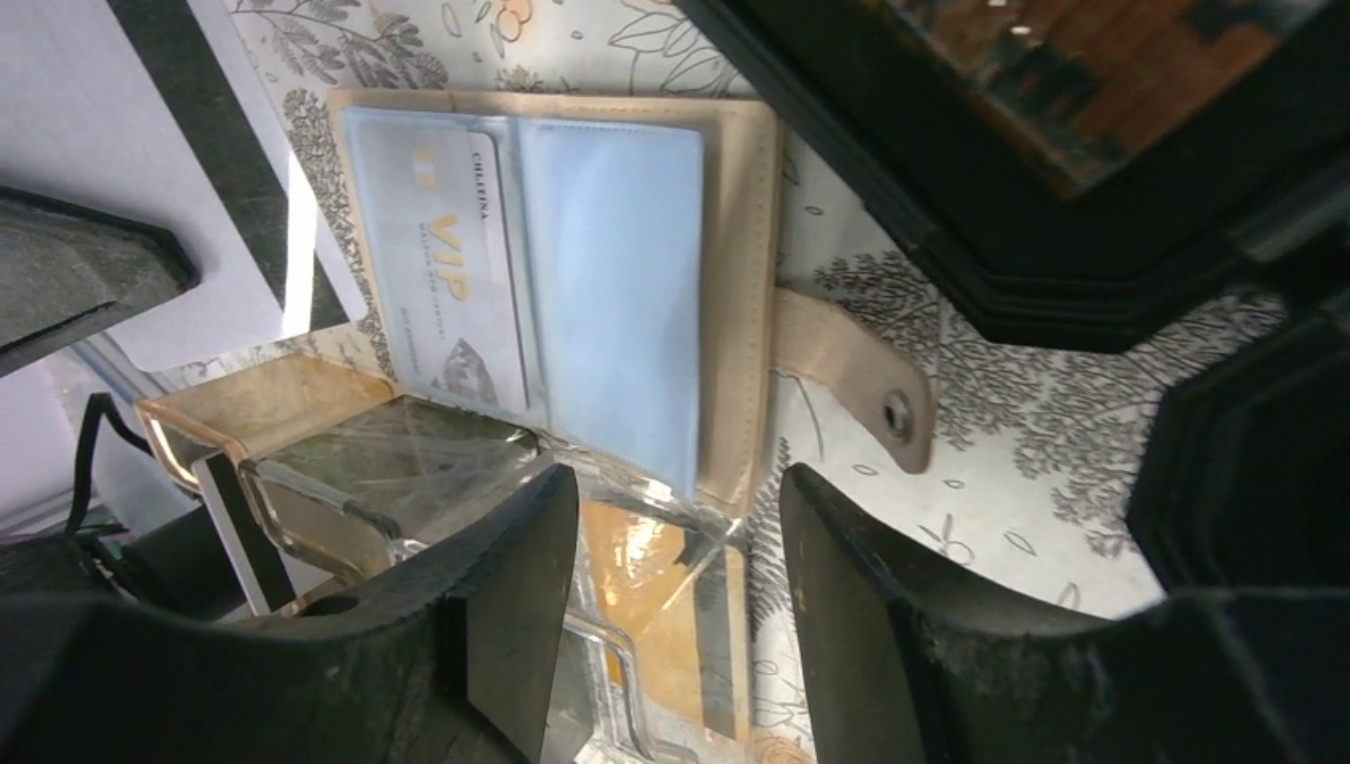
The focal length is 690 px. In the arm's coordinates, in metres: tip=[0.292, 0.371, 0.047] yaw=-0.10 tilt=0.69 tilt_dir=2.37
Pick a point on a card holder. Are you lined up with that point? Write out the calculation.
Card holder: at (537, 250)
Going straight down, the gripper lands at: (752, 410)
Offset right in the picture ≈ -0.068 m
Offset up in the picture ≈ 0.032 m
Picture right, in the arm's axes = (cos(yaw), sin(yaw)) = (cos(-0.10), sin(-0.10)) = (0.995, -0.100)
Picture up, in the arm's axes = (-sin(yaw), cos(yaw)) = (0.100, 0.995)
Move = offset right × picture right + offset up × picture up = -0.068 × (0.995, -0.100) + 0.032 × (0.100, 0.995) = (-0.064, 0.039) m
Goal = tip + move = (0.292, 0.371) + (-0.064, 0.039) = (0.228, 0.410) m
Distance to move = √((-0.064)² + 0.039²) = 0.075 m
Lined up (within 0.02 m)? 0.075 ≥ 0.02, so no
